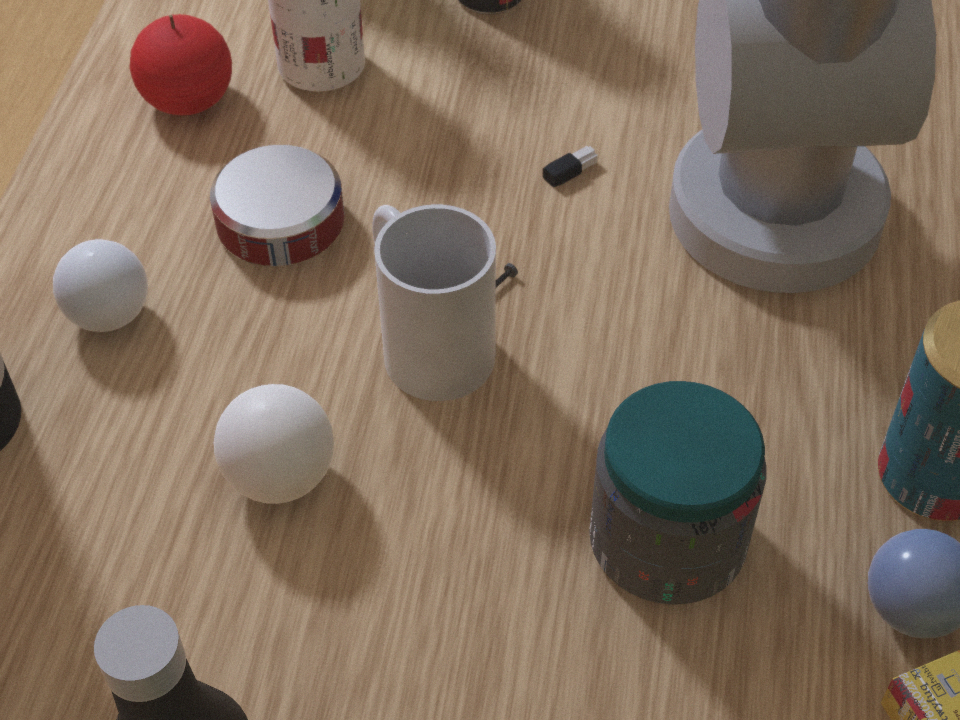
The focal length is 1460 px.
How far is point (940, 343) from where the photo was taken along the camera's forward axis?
2.459ft

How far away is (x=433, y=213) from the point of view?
84.8cm

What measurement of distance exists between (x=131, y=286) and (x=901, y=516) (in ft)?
1.55

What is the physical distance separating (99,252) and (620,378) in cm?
32.4

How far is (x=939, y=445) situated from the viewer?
77.4 cm

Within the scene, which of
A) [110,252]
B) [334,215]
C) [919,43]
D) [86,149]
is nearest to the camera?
[919,43]

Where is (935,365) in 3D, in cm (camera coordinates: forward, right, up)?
(74.5, 23.2, -0.3)

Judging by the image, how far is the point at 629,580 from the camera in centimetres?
78.2

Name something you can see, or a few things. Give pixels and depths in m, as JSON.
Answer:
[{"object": "can", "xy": [277, 205], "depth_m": 0.935}, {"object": "plug", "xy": [569, 166], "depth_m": 0.990}]

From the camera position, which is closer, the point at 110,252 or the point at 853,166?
the point at 110,252

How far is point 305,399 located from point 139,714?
0.965 ft

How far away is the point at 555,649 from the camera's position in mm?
777

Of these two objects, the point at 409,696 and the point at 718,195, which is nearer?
the point at 409,696

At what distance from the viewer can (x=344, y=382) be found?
0.89m

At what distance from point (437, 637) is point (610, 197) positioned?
1.141ft

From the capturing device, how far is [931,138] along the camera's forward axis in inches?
40.24

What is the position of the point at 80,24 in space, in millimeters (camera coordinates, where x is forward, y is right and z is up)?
(2335, -637, 535)

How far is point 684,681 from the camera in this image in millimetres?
765
